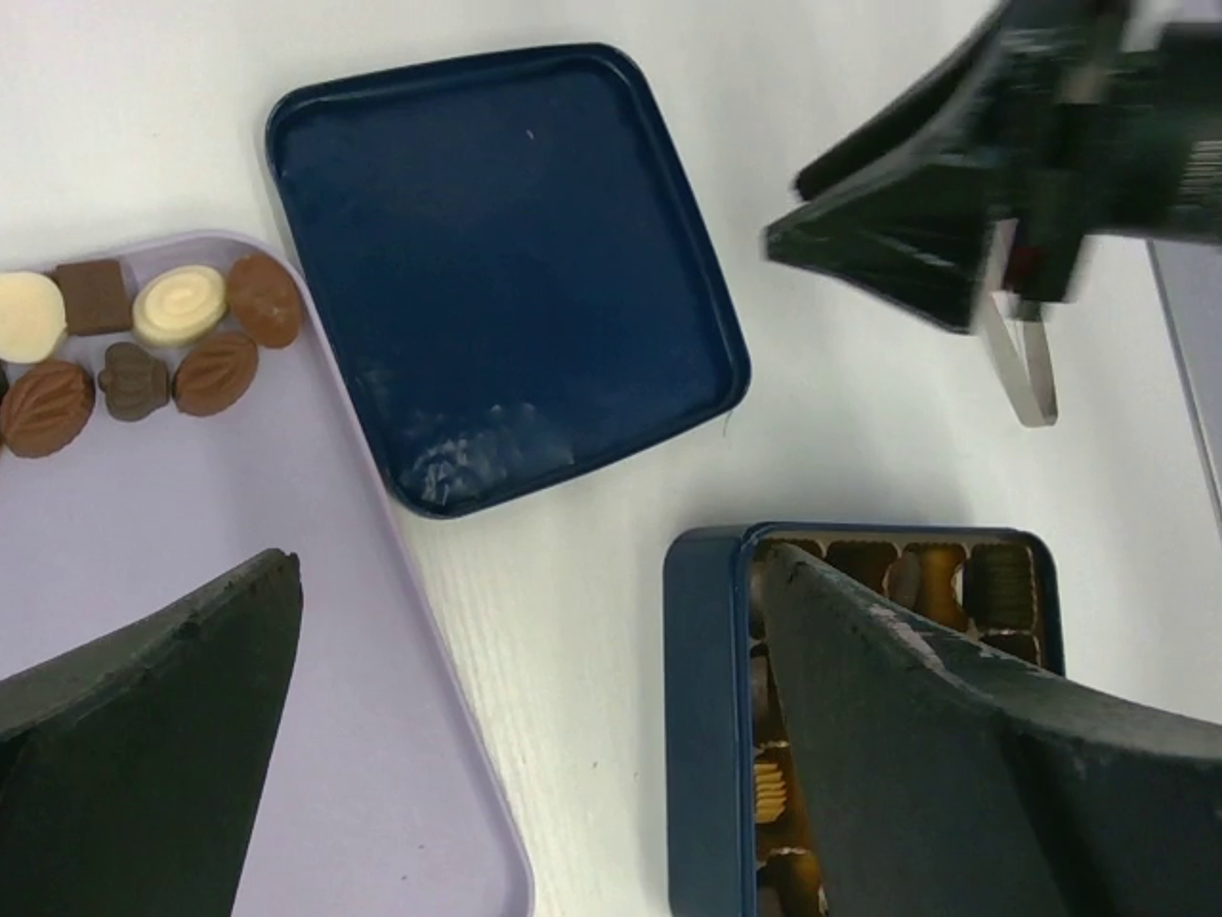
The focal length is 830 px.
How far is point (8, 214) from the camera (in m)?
0.29
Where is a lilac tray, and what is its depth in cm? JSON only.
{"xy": [102, 526], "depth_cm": 29.2}
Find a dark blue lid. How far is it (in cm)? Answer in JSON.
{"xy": [506, 256], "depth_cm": 36.6}
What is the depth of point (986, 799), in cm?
7.4
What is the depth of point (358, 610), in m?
0.32
